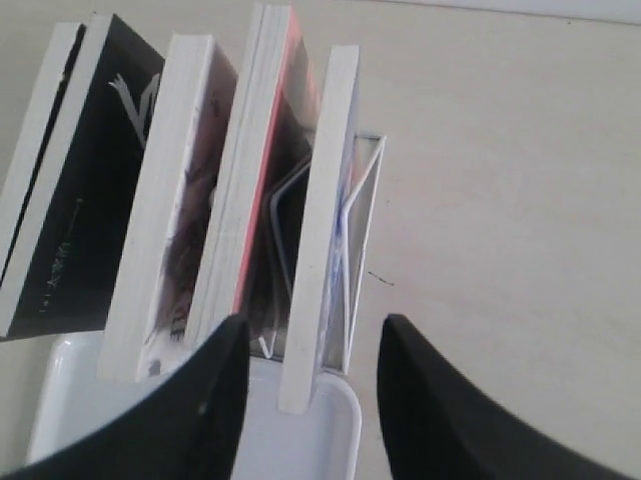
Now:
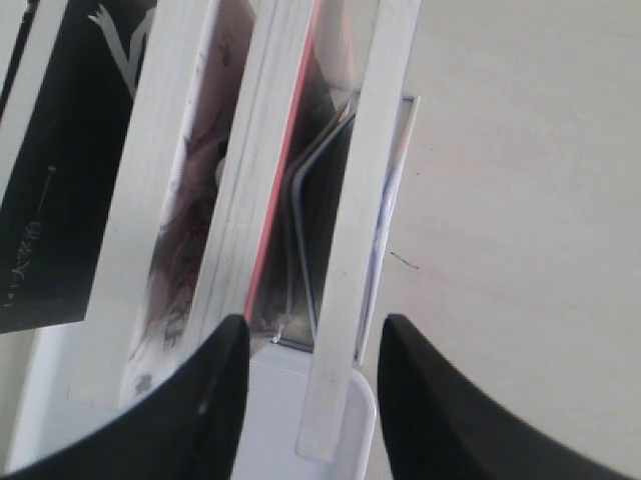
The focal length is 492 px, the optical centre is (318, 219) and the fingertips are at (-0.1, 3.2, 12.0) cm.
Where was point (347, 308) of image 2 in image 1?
[313, 294]
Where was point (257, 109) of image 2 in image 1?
[240, 146]
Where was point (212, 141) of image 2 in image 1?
[206, 175]
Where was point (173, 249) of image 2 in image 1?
[177, 258]
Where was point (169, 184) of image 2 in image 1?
[174, 206]
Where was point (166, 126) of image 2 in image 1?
[171, 161]
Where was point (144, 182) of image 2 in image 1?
[155, 204]
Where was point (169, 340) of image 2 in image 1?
[175, 335]
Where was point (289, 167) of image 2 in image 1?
[268, 192]
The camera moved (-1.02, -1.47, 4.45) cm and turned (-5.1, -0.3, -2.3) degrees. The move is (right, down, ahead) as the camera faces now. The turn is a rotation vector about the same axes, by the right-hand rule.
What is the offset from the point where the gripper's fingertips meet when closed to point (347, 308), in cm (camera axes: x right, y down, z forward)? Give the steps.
Match in image 1: (313, 294)
Lens distortion: small
Corrected for the turn = (313, 294) rotated by (5.1, 0.3, 2.3) degrees = (314, 249)
Shift in y = 249 - 308 = -59 px
Pixels from centre = 249 - 219 = 30 px
Depth = (focal length × move down - pixels from centre × move ahead) / shift = (492 × (-1.47) - 30 × 4.45) / (-59) = (-723.24 - 133.5) / (-59) = -856.74 / (-59) = 14.5 cm
Right of the camera = (x - centre x) × depth / focal length = (347 - 318) × 14.5 / 492 = 0.9 cm
Down from the camera = (y - centre y) × depth / focal length = (308 - 219) × 14.5 / 492 = 2.6 cm
Offset = (right, down, depth) - fingertips = (0.9, 2.6, 14.5) - (-0.1, 3.2, 12.0) = (1.0, -0.6, 2.5) cm
Between the fingers? no
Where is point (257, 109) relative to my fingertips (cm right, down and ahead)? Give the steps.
Match in image 1: (240, 146)
Lens distortion: small
Corrected for the turn = (240, 146) rotated by (5.1, 0.3, 2.3) degrees = (245, 98)
Shift in x = 245 - 257 = -12 px
Pixels from centre = 245 - 318 = -73 px
Depth = (focal length × move right - pixels from centre × move ahead) / shift = (492 × (-1.02) - (-73) × 4.45) / (-12) = (-501.84 - (-324.85)) / (-12) = -176.99 / (-12) = 14.7 cm
Right of the camera = (x - centre x) × depth / focal length = (257 - 318) × 14.7 / 492 = -1.8 cm
Down from the camera = (y - centre y) × depth / focal length = (109 - 219) × 14.7 / 492 = -3.3 cm
Offset = (right, down, depth) - fingertips = (-1.8, -3.3, 14.7) - (-0.1, 3.2, 12.0) = (-1.7, -6.5, 2.7) cm
Between the fingers? no
